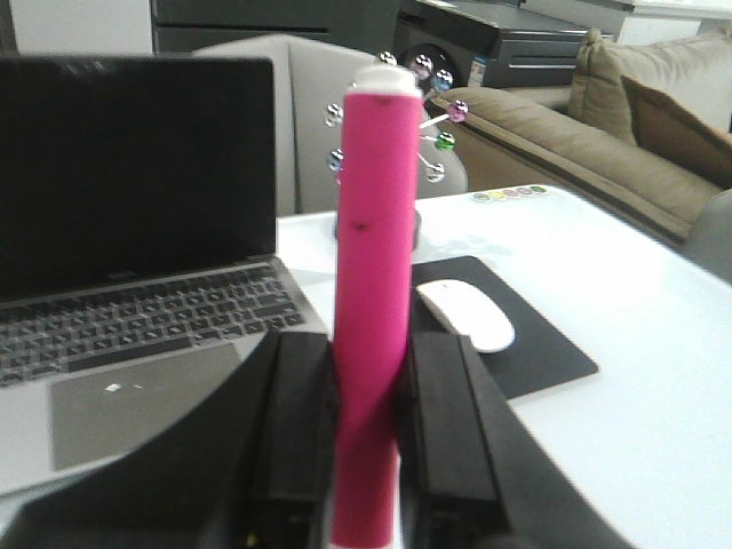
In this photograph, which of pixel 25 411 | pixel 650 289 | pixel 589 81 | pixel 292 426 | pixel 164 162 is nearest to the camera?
pixel 292 426

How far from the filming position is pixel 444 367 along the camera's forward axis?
101 mm

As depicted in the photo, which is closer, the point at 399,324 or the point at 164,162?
the point at 399,324

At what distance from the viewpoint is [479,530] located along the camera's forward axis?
73 mm

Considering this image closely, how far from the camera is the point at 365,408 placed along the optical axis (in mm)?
107

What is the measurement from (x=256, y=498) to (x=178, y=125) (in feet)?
1.571

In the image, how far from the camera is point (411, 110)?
0.318 feet

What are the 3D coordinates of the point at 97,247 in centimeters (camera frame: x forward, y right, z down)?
(51.0, -24.3, -0.1)

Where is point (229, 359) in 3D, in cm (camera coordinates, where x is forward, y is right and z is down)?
(45.6, -11.2, 9.0)

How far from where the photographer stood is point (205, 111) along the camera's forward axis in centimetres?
51.0

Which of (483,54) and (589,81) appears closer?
(589,81)

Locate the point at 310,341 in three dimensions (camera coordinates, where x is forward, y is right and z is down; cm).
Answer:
(11.2, -1.1, 1.8)

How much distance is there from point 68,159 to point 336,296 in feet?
1.469

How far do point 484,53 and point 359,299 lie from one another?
1.816 m

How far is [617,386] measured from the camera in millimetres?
506

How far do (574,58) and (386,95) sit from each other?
80.55 inches

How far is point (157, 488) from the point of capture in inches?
2.55

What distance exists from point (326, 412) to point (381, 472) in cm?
2.5

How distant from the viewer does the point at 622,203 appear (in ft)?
3.964

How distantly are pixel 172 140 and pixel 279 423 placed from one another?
0.466 meters

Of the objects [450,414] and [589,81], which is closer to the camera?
[450,414]

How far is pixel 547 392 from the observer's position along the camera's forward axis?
0.486 metres

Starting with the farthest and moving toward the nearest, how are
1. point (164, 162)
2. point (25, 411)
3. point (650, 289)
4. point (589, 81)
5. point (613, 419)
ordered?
1. point (589, 81)
2. point (650, 289)
3. point (164, 162)
4. point (613, 419)
5. point (25, 411)
